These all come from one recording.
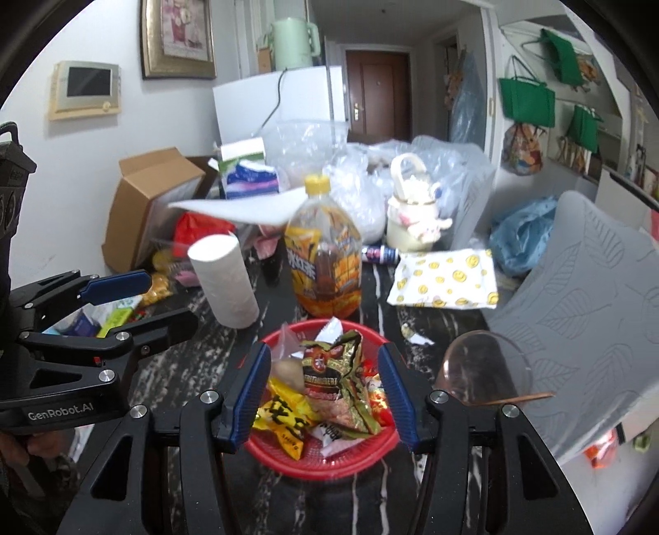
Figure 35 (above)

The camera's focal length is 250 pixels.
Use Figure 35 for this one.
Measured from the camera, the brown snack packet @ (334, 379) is nineteen centimetres away.
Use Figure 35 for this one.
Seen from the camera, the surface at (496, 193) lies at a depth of one hundred fifty-one centimetres.
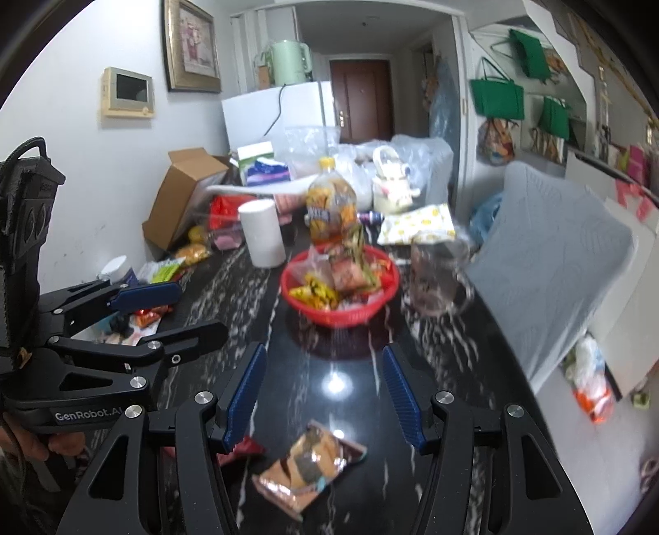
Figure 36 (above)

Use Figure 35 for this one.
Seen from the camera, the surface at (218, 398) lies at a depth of eight centimetres.
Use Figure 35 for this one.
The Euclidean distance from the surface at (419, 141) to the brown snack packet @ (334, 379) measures seventy-eight centimetres.
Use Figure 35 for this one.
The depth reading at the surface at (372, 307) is thirty-nine centimetres.
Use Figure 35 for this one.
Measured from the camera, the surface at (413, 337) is thirty-three centimetres away.
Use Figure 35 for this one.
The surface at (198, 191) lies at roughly sixty-five centimetres from the camera.
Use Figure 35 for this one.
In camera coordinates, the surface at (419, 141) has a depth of sixty-eight centimetres.
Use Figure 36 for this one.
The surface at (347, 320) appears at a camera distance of thirty-four centimetres.
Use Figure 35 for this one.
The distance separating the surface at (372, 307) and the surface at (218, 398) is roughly thirty-three centimetres.
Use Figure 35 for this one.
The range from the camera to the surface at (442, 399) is eight centimetres.
